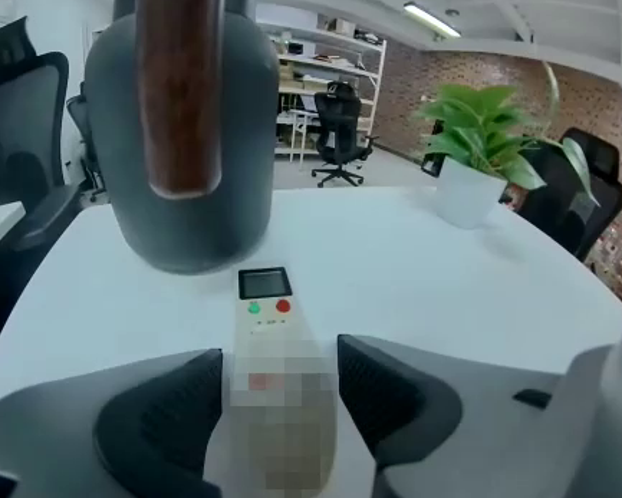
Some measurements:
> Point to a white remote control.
(275, 345)
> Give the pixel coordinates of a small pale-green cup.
I don't see the small pale-green cup anywhere in the frame.
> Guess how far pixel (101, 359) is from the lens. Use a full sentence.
By my estimate, pixel (101, 359) is 8.3 centimetres from the camera.
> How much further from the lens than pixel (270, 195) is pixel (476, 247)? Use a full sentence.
The front-to-back separation from pixel (270, 195) back to pixel (476, 247) is 7.8 centimetres.
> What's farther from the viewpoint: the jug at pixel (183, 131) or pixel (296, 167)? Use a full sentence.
Comparing the jug at pixel (183, 131) with pixel (296, 167), the object at greater depth is pixel (296, 167).
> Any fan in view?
No.
